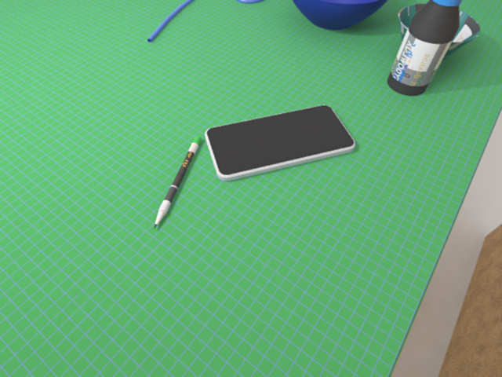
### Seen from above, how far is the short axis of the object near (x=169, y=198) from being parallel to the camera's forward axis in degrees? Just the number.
76

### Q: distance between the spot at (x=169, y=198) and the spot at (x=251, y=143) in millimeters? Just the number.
106

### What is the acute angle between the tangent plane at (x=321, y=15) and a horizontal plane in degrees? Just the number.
55

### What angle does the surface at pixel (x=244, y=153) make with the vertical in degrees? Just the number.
90

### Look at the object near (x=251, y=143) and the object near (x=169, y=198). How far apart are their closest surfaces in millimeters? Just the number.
4

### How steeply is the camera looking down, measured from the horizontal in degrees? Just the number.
54

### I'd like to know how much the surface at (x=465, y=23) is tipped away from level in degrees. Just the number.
62

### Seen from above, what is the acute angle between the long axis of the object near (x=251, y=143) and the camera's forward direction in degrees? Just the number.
72

